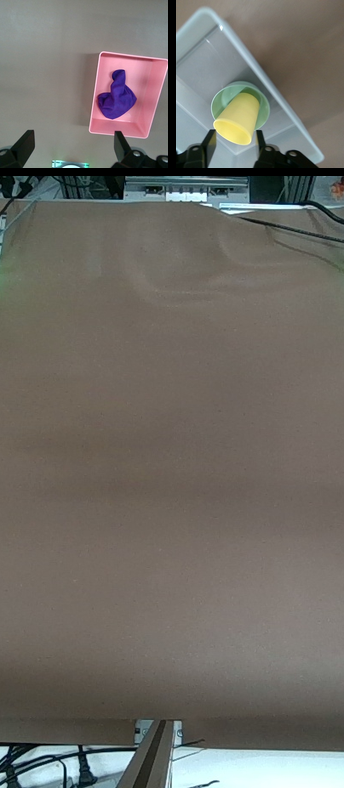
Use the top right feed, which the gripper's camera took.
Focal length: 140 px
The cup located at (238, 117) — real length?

Approximately 0.101 m.

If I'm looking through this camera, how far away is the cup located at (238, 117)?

Approximately 0.216 m.

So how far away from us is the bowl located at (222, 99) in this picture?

Approximately 0.314 m.

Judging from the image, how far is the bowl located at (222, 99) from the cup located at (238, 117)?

Approximately 0.108 m.

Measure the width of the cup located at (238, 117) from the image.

Approximately 0.062 m.

